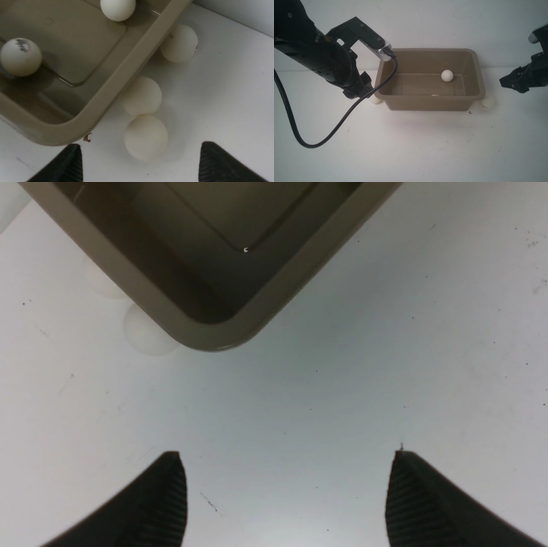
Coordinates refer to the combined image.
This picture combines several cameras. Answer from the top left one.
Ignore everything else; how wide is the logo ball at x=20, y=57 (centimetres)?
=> 4.1 cm
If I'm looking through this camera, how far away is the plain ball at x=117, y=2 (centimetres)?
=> 30.4 cm
